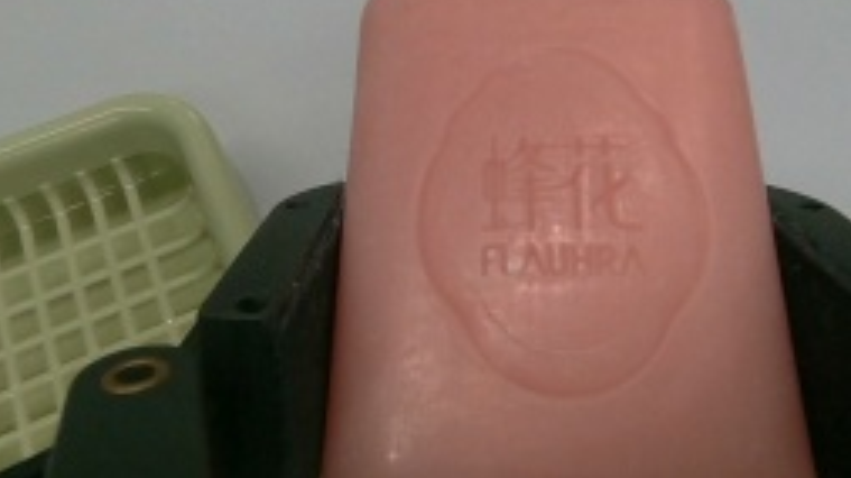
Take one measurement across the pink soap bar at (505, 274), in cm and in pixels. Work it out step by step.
Physical size ~ 4.9 cm
Edges: (341, 274), (775, 274)
Size in pixels = 775 - 341 = 434 px
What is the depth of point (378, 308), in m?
0.080
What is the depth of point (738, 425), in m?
0.075
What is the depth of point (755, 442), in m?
0.074
